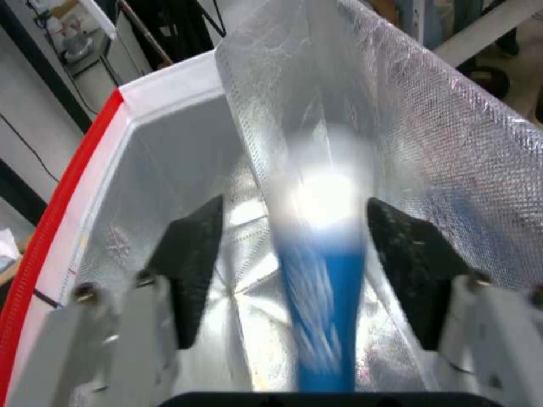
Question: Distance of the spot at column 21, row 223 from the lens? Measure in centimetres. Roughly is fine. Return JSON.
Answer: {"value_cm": 74}

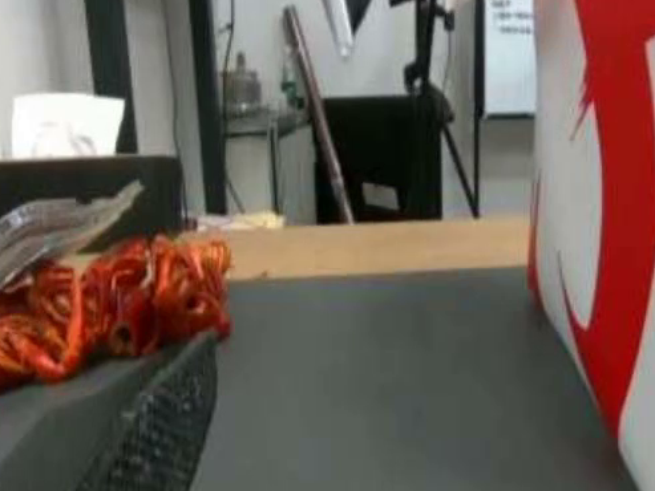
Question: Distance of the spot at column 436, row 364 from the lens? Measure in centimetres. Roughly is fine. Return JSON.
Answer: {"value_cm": 38}

